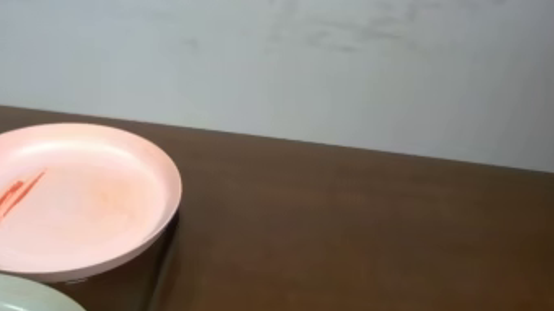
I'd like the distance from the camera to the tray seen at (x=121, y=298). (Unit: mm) About 353 mm from the camera.
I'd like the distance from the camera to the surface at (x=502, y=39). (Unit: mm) About 591 mm from the camera.
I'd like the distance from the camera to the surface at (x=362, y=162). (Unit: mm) About 622 mm from the camera.
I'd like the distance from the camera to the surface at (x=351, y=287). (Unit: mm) About 400 mm from the camera.
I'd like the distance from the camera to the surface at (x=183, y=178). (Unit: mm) About 531 mm from the camera.
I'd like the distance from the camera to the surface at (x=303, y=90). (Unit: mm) About 610 mm from the camera.
